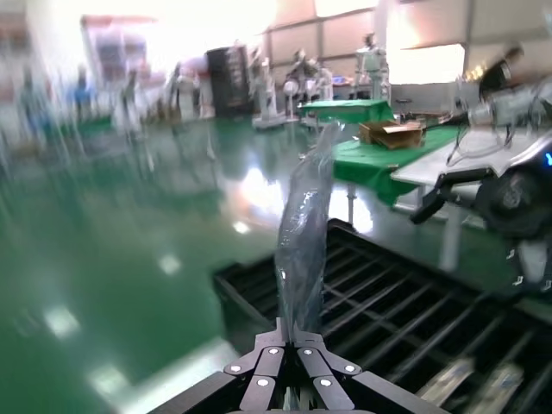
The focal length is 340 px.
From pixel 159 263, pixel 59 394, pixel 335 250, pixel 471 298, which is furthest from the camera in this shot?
pixel 159 263

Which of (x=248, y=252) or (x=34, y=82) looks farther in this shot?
(x=34, y=82)

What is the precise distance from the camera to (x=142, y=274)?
238.9 cm

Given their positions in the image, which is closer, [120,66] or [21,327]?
[21,327]

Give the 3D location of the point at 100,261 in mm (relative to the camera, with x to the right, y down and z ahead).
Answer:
(-1344, 438, 2611)

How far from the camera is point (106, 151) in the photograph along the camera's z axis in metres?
6.061

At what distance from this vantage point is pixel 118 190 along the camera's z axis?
4.209 metres

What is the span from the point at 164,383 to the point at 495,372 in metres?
0.519

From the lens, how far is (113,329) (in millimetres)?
1897

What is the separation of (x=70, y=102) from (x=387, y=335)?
6618 millimetres

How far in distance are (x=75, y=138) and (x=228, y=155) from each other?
2.814m

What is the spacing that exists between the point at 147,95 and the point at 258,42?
2582mm

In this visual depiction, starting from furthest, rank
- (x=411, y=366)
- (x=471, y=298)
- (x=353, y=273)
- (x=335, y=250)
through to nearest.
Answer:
(x=335, y=250), (x=353, y=273), (x=471, y=298), (x=411, y=366)

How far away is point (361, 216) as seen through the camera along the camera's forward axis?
270.1 centimetres

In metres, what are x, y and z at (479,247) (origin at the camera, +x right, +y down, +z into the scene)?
(1.295, 0.263, 2.108)

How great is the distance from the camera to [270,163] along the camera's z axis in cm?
461.5

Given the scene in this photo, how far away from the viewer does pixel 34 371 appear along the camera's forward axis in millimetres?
1668

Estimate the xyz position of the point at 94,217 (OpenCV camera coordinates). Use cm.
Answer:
(-182.9, 12.8, 343.4)

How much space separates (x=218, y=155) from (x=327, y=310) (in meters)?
4.880

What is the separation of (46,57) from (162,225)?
4417 millimetres

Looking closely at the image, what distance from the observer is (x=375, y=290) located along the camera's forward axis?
2.032 ft

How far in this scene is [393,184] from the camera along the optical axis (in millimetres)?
1677

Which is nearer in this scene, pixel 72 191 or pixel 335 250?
pixel 335 250
